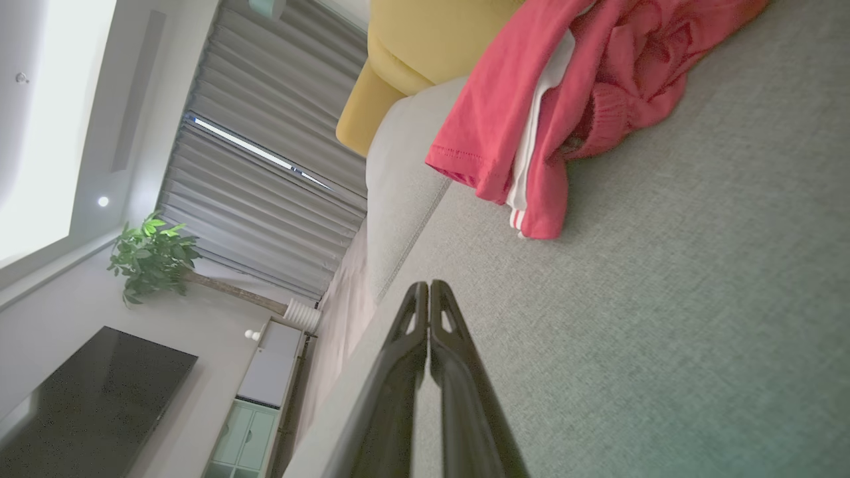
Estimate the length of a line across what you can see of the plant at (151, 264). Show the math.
Real span: about 79.5 cm
Opposite edges: (136, 303), (168, 223)
Span in pixels = sqrt((168 - 136)^2 + (303 - 223)^2) = 86 px
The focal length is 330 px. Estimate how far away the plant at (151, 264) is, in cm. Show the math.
Depth = focal length * real span / span in pixels = 330 * 79.5 / 86 = 305.1 cm
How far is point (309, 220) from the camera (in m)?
3.825
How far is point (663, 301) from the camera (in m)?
0.135
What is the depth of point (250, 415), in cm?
220.7
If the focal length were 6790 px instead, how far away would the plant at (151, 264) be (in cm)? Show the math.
Depth = focal length * real span / span in pixels = 6790 * 79.5 / 86 = 6276.8 cm
